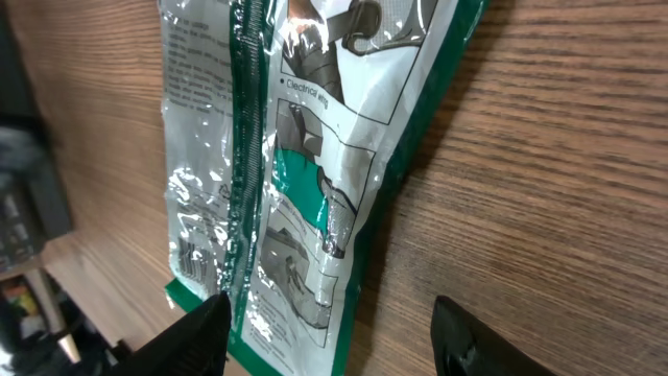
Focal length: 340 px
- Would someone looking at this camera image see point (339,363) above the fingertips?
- No.
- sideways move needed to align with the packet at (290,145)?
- Roughly 1.4 centimetres to the left for the packet at (290,145).
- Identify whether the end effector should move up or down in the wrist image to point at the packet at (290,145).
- Should be up.
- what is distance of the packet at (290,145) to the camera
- Around 12.1 centimetres.
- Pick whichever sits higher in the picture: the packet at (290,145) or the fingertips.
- The packet at (290,145) is higher in the picture.
